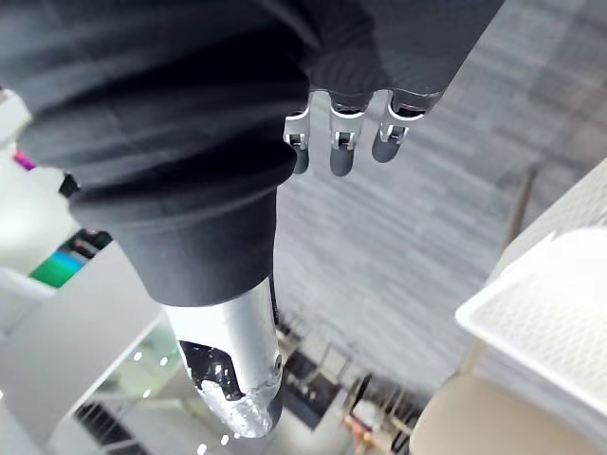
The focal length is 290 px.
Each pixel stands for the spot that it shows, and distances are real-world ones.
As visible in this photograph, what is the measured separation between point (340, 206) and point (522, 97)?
725 mm

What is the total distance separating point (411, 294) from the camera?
144.8 centimetres

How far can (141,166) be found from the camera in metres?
0.074

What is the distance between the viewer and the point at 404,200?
40.12 inches

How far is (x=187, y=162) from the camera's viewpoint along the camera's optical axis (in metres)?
0.060

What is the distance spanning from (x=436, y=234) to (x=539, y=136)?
46.0cm

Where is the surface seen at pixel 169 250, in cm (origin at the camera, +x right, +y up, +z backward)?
(-4.5, -0.5, -10.1)

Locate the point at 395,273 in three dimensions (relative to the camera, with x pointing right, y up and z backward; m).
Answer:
(0.482, -0.173, -1.391)

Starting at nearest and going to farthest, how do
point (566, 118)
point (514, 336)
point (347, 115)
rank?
point (347, 115)
point (514, 336)
point (566, 118)

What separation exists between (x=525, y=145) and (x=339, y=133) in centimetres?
72.9

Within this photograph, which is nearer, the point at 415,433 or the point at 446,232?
the point at 415,433

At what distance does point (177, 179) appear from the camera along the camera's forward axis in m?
0.064

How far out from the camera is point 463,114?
706 millimetres

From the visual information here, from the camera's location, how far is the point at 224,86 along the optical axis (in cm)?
5.1

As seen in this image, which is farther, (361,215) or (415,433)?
(361,215)

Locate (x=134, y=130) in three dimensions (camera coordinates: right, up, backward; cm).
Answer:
(-3.6, 2.4, -6.2)

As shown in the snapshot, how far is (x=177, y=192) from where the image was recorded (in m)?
0.067

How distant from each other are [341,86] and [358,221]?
1.197 meters

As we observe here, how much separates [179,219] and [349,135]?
0.145 m

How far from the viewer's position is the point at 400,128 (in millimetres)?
179

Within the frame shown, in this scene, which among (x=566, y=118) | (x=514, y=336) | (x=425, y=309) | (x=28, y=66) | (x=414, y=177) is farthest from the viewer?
(x=425, y=309)

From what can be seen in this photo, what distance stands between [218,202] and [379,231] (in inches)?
47.99

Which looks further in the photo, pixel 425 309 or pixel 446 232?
pixel 425 309
